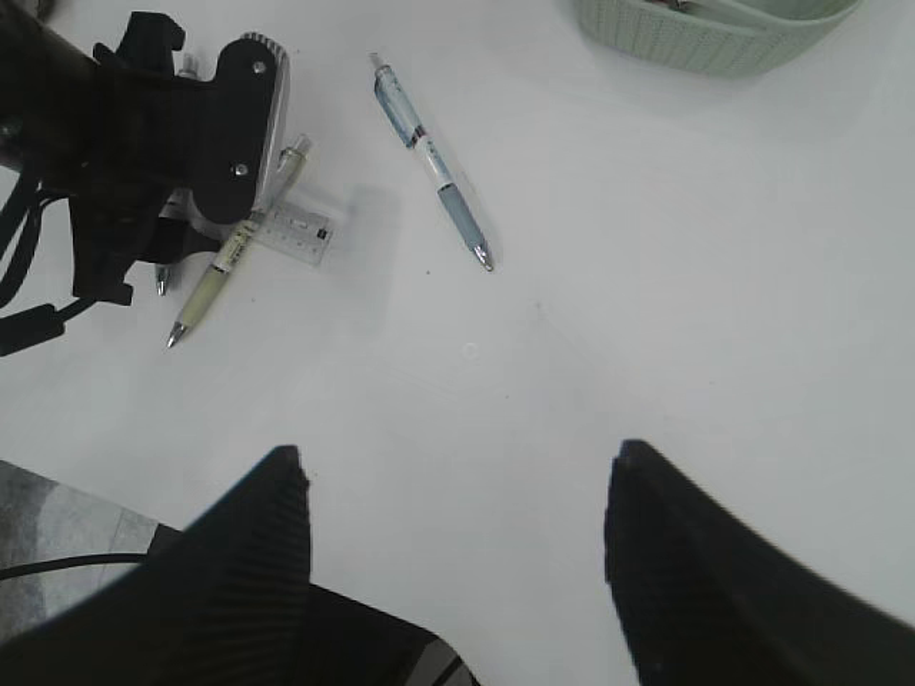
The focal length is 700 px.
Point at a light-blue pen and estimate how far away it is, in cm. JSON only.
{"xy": [395, 103], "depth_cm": 42.0}
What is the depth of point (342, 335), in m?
0.42
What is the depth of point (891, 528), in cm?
37.6
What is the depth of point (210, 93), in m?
0.27
